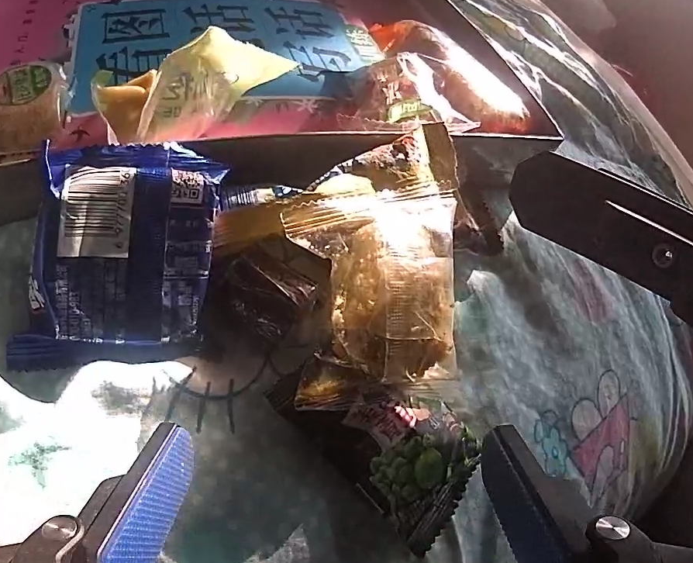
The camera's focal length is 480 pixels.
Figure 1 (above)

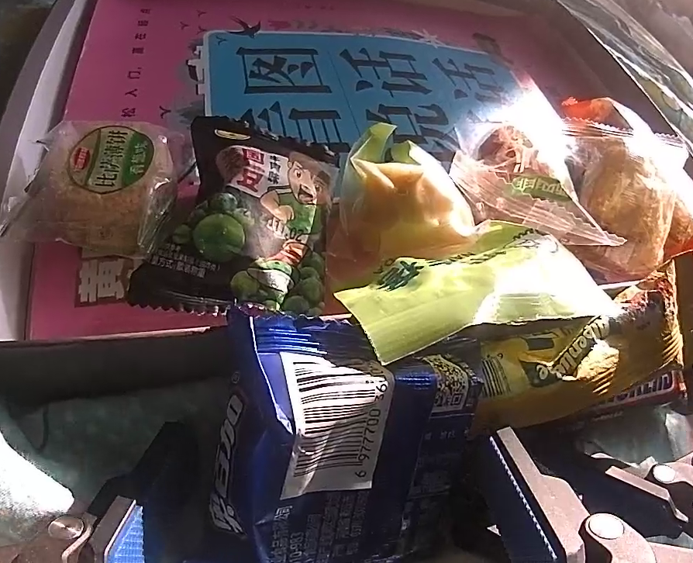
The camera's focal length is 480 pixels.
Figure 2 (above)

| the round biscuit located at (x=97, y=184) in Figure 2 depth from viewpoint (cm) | 12 |
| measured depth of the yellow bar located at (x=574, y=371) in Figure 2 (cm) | 11 |
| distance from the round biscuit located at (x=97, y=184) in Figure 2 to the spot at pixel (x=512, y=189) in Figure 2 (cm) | 12 |
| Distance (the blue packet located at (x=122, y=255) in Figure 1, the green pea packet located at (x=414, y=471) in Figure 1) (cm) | 11 |
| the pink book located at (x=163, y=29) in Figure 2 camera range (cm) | 20 |
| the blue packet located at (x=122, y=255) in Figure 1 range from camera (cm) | 13 |
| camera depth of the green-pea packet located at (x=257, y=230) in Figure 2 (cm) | 12 |
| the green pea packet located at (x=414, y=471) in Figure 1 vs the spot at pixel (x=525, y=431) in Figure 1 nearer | green pea packet located at (x=414, y=471) in Figure 1 |
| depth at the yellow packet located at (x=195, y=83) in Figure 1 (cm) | 15 |
